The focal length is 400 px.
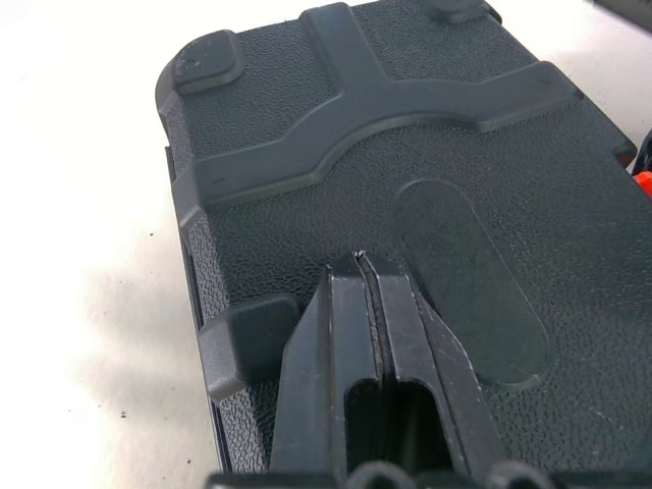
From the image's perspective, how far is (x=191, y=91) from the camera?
0.148 m

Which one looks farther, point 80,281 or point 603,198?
point 80,281

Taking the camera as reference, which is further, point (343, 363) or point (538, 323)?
point (538, 323)

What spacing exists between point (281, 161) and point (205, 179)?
0.95 inches

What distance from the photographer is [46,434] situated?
0.127 meters

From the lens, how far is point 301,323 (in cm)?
7.4

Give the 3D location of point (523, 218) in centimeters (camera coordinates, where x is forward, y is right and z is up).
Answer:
(11.7, 5.7, 0.8)

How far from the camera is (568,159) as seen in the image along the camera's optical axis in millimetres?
128

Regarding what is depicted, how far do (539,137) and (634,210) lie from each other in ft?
0.117

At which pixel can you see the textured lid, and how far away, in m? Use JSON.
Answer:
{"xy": [406, 122], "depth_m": 0.134}

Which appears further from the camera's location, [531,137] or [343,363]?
[531,137]

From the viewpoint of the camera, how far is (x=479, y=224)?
0.115m

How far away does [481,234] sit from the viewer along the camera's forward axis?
0.373 feet

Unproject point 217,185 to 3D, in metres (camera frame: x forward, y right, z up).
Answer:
(0.122, -0.033, 0.018)

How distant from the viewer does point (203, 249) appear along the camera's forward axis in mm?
117

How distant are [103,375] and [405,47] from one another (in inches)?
6.36

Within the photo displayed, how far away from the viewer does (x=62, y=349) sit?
14.0 centimetres
